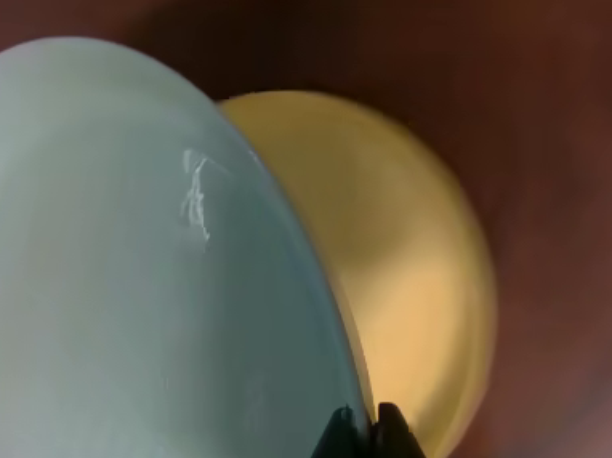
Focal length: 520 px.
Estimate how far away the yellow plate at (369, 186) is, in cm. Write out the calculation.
Actual span: about 14.7 cm
Opposite edges: (311, 93), (475, 407)
Span in pixels = sqrt((475 - 311)^2 + (407 - 93)^2) = 354 px
Depth = focal length * actual span / span in pixels = 520 * 14.7 / 354 = 21.6 cm
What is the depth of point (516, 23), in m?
0.20
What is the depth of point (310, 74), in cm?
23.5
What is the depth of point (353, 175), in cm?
21.2
